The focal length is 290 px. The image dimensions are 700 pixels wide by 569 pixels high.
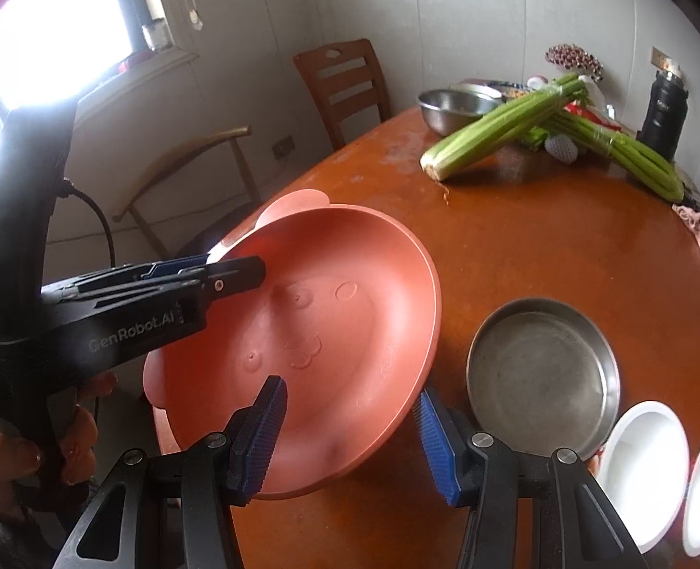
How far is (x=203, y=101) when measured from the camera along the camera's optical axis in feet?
2.516

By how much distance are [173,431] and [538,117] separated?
21.41 inches

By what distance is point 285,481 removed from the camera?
10.3cm

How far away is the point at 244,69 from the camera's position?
82.0cm

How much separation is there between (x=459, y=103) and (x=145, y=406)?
140.6 centimetres

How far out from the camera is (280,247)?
0.546 ft

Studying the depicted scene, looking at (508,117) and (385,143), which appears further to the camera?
(385,143)

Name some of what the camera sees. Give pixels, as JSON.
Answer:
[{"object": "bright window", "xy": [60, 32]}]

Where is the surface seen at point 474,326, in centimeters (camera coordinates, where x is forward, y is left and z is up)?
(22.9, -10.3, -3.4)

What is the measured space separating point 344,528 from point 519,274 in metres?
0.264

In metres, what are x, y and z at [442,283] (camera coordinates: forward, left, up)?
(0.261, -0.084, 0.002)

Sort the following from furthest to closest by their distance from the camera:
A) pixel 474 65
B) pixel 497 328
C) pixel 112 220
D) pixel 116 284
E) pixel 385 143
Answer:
pixel 474 65 > pixel 112 220 > pixel 385 143 > pixel 497 328 > pixel 116 284

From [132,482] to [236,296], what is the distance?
0.409ft

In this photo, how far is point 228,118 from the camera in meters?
0.880

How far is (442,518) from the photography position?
0.141m

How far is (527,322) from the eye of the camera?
215 millimetres

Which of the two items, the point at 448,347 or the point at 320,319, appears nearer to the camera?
the point at 320,319

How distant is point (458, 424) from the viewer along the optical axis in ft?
0.267
